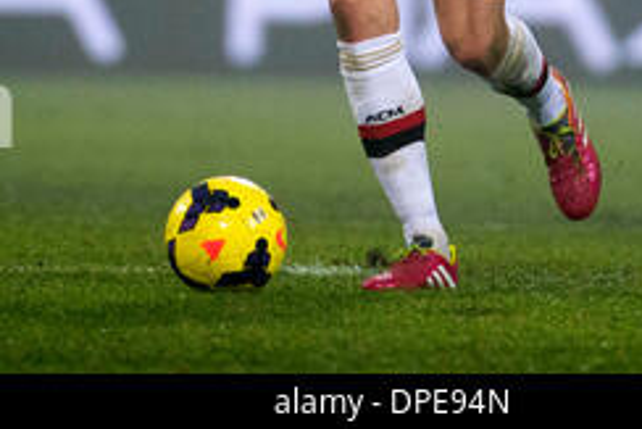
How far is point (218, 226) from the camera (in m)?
11.625
